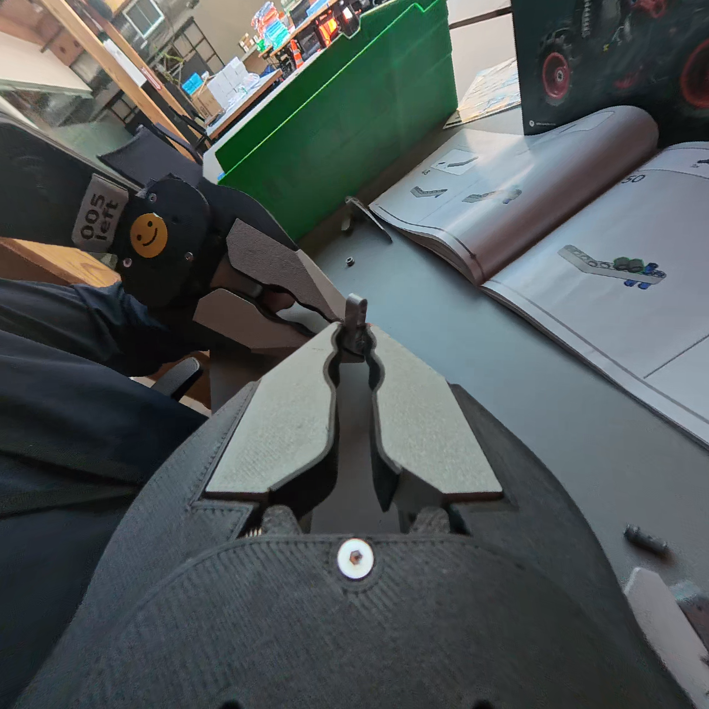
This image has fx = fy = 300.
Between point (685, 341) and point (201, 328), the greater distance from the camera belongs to point (201, 328).
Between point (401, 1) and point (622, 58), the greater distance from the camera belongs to point (401, 1).
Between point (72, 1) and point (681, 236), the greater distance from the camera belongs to point (72, 1).
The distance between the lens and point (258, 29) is 432 cm.
